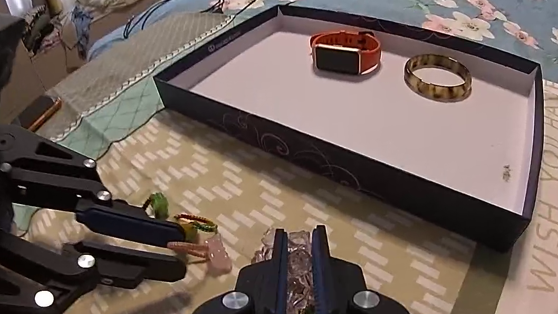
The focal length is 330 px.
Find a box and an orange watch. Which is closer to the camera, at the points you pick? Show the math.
Box: pixel (460, 166), depth ~ 19.4 cm
Orange watch: pixel (343, 51), depth ~ 26.7 cm
Comparison: 19.4 < 26.7
Answer: box
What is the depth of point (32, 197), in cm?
12.7
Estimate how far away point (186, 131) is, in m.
0.25
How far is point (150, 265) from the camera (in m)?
0.14
